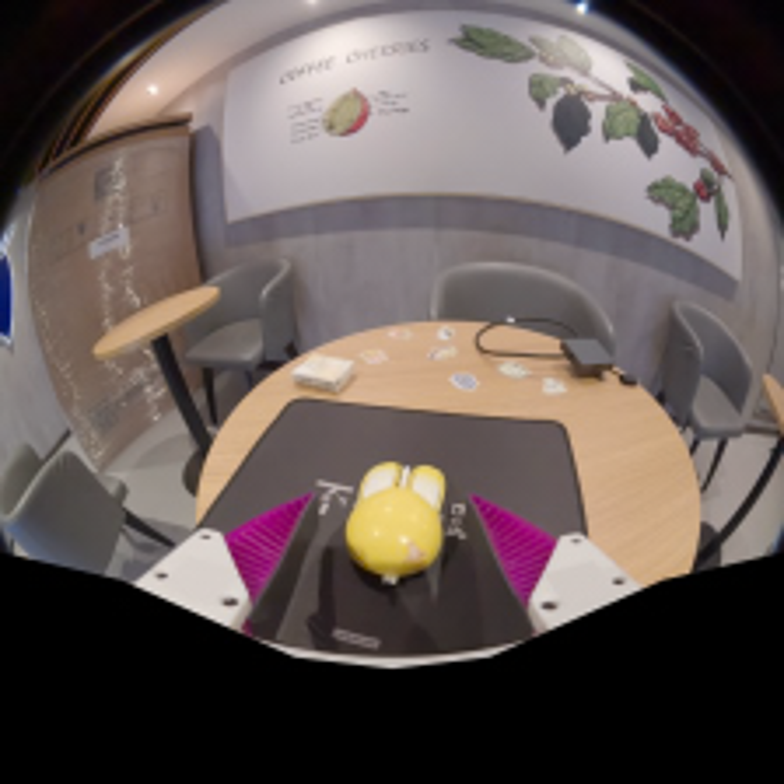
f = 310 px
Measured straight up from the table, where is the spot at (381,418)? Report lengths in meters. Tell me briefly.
It's 0.000 metres up.
